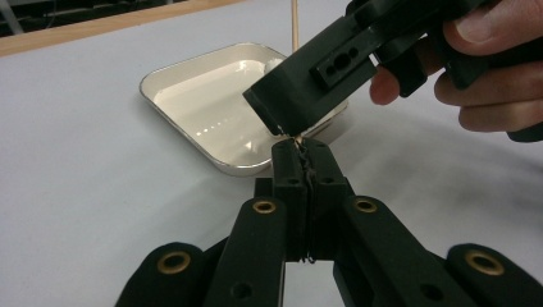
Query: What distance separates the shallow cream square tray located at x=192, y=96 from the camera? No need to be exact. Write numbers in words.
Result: twenty-seven centimetres
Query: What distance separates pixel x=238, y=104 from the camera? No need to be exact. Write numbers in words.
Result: twenty-seven centimetres
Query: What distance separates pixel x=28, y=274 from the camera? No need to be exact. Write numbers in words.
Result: fifteen centimetres
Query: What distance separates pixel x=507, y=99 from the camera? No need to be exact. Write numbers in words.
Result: thirteen centimetres
